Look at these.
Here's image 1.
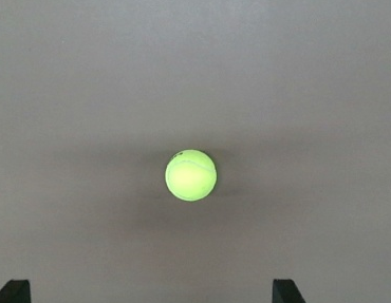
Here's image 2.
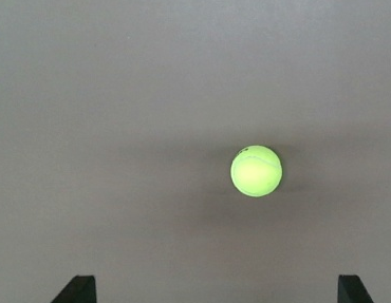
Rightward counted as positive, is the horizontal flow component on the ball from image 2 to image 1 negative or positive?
negative

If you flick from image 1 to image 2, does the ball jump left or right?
right

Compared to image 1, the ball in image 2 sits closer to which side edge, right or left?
right

